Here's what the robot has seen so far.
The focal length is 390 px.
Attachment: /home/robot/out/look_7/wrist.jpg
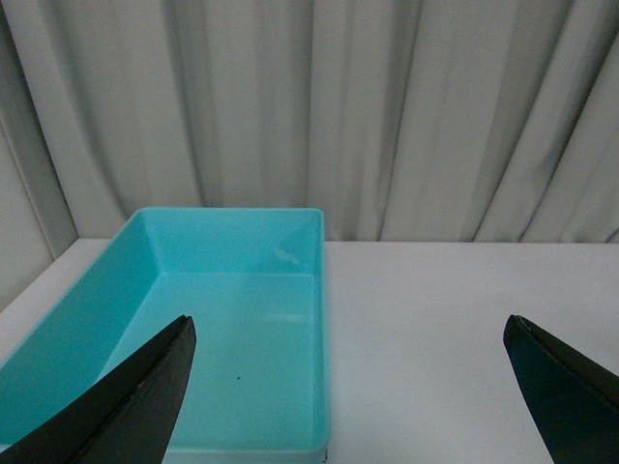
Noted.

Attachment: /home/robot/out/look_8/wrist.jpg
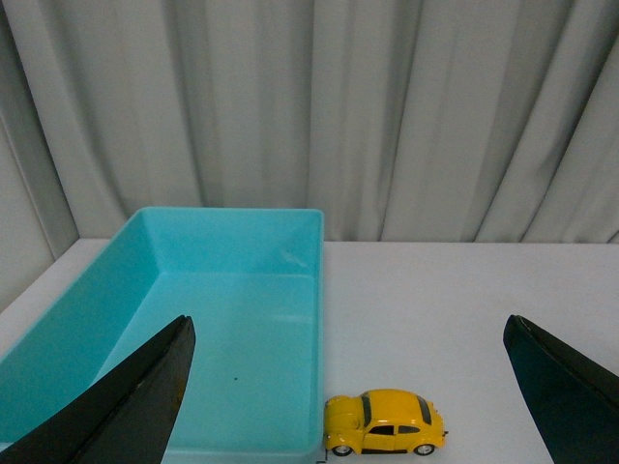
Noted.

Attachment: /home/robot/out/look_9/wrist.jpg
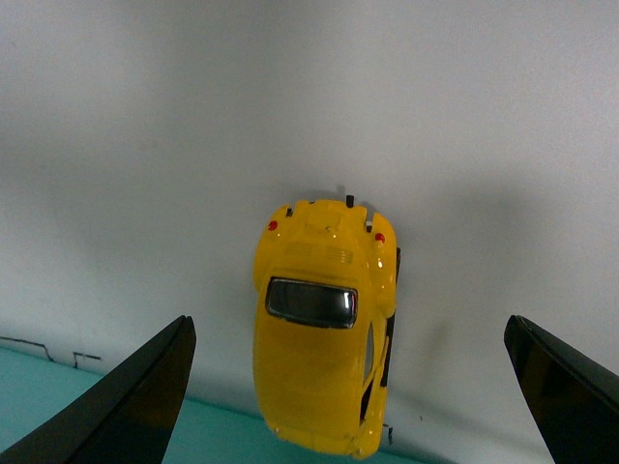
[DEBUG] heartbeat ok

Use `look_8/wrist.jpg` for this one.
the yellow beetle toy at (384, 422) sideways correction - Right by 5.2 centimeters
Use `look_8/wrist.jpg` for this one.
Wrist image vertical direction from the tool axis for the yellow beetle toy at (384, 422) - Down
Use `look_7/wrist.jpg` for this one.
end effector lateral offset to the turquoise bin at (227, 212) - Left by 11.5 centimeters
